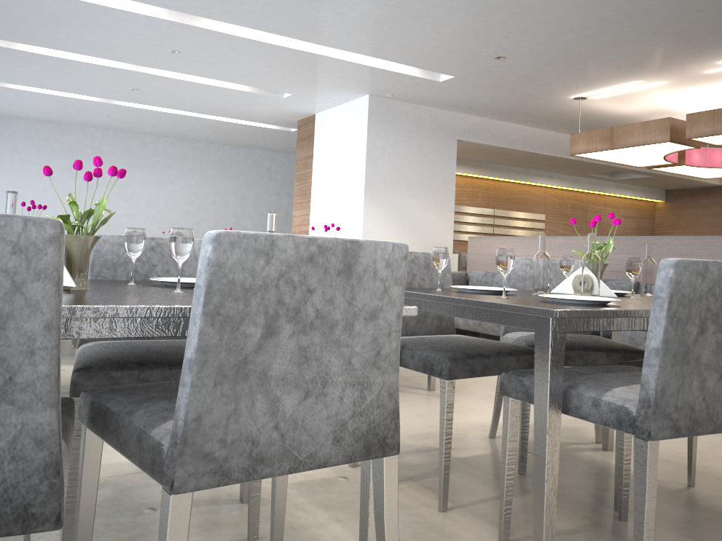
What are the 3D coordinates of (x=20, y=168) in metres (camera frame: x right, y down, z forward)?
(-4.92, -1.47, 9.22)

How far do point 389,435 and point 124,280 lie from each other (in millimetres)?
944

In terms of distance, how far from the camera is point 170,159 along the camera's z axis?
33.8 ft

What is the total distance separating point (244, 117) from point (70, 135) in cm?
302

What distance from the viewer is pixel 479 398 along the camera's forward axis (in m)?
3.53

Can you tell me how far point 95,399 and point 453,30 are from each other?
4.32 metres

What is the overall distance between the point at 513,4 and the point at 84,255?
12.5 feet

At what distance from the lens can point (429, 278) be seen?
2.43 metres

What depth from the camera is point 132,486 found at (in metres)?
2.02

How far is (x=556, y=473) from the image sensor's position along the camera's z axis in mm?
1515

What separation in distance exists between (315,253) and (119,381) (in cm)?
76

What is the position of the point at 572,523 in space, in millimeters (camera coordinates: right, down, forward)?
(604, 720, 1906)

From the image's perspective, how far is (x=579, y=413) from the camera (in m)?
1.52

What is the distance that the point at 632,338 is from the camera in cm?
431

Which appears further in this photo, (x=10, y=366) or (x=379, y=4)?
(x=379, y=4)

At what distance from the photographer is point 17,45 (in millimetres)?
5858

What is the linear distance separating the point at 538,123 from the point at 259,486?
7124mm

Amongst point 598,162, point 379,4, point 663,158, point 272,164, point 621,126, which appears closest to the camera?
point 379,4

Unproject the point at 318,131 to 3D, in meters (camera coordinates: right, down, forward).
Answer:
(-0.53, -1.73, 7.90)

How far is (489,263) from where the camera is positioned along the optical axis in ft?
22.0

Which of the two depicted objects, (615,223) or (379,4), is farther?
(379,4)

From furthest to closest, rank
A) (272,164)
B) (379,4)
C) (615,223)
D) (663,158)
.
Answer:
(272,164) → (663,158) → (379,4) → (615,223)

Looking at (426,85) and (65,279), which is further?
(426,85)
